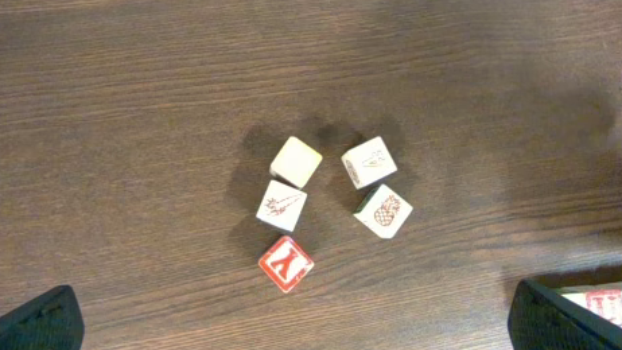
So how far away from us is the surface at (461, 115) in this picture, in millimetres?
392
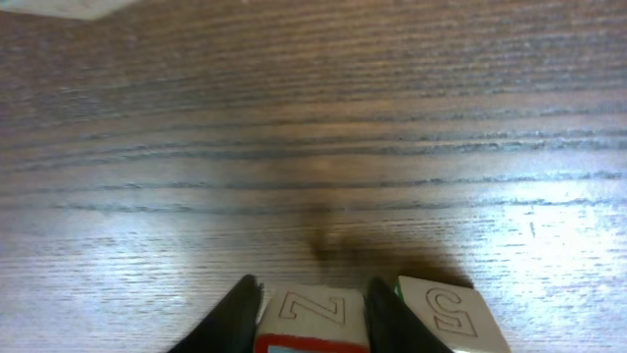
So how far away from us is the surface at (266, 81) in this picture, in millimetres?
98
